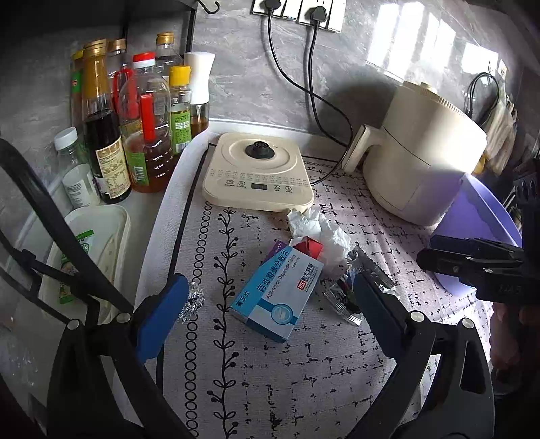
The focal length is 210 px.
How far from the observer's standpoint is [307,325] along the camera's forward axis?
7.99 inches

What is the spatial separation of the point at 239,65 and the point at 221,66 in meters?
0.037

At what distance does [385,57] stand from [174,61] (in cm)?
44.0

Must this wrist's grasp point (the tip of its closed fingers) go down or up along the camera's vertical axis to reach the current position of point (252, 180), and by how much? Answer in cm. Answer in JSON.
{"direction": "up", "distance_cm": 9.1}

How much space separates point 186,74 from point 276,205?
254 millimetres

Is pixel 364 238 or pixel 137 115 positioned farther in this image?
pixel 364 238

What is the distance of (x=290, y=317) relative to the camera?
0.606 feet

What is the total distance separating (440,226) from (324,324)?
0.282 m

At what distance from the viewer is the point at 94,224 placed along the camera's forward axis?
0.207m

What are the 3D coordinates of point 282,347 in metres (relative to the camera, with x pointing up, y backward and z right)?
(-0.132, -0.180, 0.014)

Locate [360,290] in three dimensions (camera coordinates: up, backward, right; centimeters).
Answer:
(-4.0, -10.1, 5.0)

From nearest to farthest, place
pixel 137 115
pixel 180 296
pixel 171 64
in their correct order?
pixel 180 296 < pixel 137 115 < pixel 171 64

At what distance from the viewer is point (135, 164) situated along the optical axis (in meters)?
0.255

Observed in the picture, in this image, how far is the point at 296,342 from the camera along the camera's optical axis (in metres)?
0.187

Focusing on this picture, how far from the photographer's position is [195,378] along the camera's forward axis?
0.141 meters

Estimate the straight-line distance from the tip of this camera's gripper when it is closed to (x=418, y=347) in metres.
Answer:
0.099

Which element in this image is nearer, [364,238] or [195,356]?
[195,356]

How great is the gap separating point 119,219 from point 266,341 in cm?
23.8

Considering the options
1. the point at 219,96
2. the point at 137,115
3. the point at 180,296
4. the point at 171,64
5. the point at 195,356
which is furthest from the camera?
the point at 219,96

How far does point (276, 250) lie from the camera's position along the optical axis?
0.240 meters

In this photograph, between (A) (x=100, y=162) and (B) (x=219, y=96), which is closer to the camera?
(A) (x=100, y=162)

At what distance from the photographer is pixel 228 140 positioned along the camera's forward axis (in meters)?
0.397

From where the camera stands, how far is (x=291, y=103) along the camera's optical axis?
0.405 m

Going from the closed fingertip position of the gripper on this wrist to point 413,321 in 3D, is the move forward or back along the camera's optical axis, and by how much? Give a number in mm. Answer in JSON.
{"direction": "back", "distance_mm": 69}

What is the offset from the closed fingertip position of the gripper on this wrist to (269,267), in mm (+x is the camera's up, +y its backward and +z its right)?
(-21, -90, 1)

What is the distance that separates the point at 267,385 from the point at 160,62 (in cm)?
49.0

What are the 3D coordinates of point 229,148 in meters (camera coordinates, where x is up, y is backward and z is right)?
(0.129, -0.376, -0.076)
